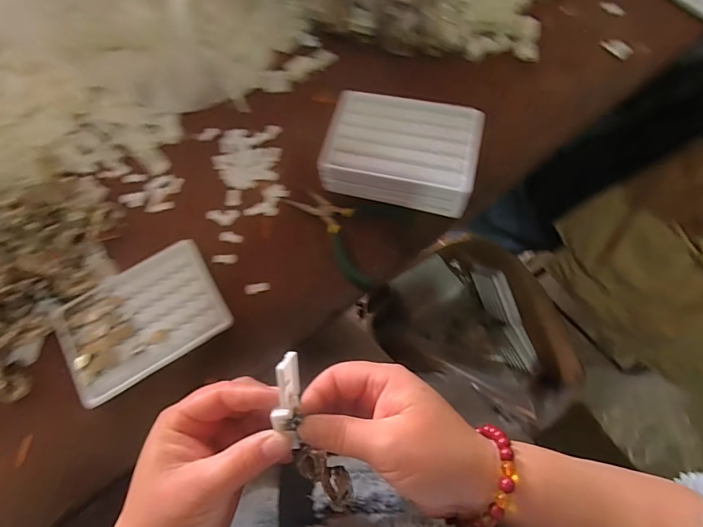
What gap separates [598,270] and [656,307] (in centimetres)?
9.4

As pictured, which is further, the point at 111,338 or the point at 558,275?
the point at 558,275

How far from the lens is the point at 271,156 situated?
427mm

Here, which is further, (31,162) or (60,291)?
(31,162)

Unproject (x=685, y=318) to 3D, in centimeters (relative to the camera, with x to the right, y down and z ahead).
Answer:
(43.0, 7.1, 52.7)

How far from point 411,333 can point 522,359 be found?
266 millimetres

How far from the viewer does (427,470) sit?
213mm

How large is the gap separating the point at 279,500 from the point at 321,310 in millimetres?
157

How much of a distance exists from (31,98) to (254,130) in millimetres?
211

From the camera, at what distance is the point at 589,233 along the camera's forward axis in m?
0.631

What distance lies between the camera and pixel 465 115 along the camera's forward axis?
1.257 ft

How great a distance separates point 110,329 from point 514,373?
84.8cm

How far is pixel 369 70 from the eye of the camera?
0.465 meters

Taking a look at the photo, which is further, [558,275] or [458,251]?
[458,251]

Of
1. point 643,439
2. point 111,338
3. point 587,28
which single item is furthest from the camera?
point 643,439

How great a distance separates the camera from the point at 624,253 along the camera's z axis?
579 mm

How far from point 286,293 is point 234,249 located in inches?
2.66

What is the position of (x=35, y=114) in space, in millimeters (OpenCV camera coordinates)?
(-310, -147, 402)

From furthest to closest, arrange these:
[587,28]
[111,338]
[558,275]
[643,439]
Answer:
1. [643,439]
2. [558,275]
3. [587,28]
4. [111,338]

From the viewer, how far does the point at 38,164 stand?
1.329ft

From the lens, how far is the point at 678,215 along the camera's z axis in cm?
51.6

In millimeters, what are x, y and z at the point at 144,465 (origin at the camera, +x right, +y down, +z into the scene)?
(-118, 115, 233)

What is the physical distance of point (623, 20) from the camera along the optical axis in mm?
486
